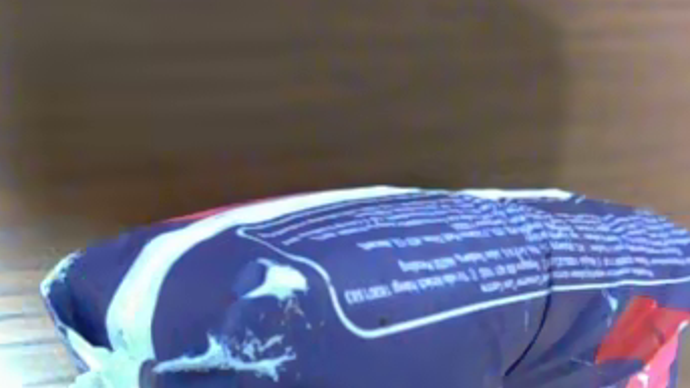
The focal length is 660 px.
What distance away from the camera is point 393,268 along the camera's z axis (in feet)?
0.238

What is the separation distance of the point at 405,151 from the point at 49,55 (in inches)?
3.16

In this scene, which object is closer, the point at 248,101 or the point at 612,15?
the point at 248,101

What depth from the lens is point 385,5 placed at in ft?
0.490

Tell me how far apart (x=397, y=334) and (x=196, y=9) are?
0.089m

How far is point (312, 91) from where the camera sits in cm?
14.5

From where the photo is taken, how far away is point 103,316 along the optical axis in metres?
0.070

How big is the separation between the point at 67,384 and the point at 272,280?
0.086m

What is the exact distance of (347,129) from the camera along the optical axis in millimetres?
149

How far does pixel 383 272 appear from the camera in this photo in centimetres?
7.1

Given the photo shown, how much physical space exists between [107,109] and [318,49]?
0.154 ft

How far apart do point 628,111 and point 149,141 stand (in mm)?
128

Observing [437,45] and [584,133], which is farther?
[584,133]

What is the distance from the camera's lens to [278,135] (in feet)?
0.466

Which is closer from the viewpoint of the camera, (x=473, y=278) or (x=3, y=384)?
(x=473, y=278)

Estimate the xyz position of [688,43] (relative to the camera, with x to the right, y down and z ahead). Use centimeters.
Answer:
(9.3, -4.0, 19.2)

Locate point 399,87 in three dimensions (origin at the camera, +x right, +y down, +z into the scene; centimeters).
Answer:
(1.2, -2.4, 15.4)

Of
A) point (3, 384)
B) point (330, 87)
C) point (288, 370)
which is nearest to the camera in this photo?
point (288, 370)

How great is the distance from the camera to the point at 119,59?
12.5 centimetres

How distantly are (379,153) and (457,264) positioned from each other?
0.259ft

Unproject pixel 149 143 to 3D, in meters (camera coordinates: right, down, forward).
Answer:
(-0.040, -0.010, 0.130)

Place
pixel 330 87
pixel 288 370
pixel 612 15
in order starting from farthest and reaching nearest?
pixel 612 15 > pixel 330 87 > pixel 288 370

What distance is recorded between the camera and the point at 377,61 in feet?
0.494
